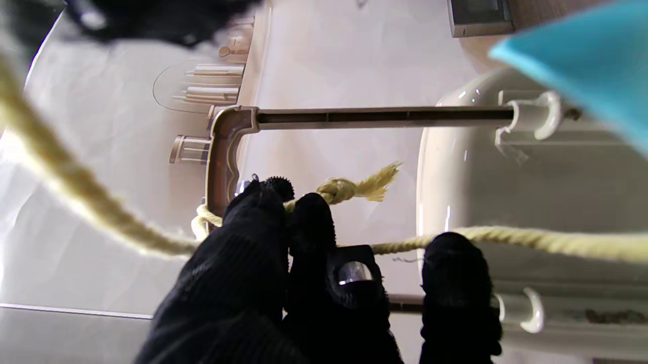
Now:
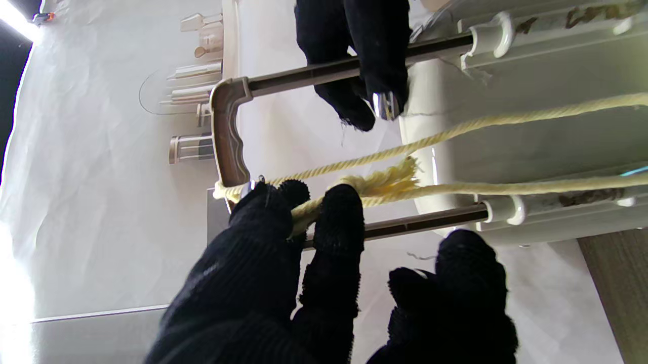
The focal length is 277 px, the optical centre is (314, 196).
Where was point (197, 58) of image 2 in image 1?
[221, 57]
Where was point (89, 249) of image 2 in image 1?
[68, 239]
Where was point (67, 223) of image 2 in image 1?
[52, 206]
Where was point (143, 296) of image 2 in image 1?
[112, 301]
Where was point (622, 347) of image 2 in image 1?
out of view
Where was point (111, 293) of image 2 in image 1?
[80, 292]
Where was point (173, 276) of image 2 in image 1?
[148, 286]
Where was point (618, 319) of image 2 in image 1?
out of view
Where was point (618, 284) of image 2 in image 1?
out of view
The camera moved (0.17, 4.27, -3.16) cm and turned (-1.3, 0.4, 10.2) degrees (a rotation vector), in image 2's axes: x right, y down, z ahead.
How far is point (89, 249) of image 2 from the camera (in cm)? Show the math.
Same point in image 1: (68, 239)
Lens distortion: small
Without the rotation = (68, 239) rotated by (1.3, -0.4, -10.2) degrees = (77, 276)
Disparity in y = 276 − 249 = 27 px
Pixels from centre = 276 − 196 = 80 px
Depth = (focal length × move down − pixels from centre × move ahead) ÷ disparity = (277 × 4.27 − 80 × (-3.16)) ÷ 27 = (1182.79 − (-252.8)) ÷ 27 = 1435.59 ÷ 27 = 53.2 cm
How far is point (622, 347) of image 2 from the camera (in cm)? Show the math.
Same point in image 1: out of view, so can't triangulate
Estimated depth ≈ 33.7 cm
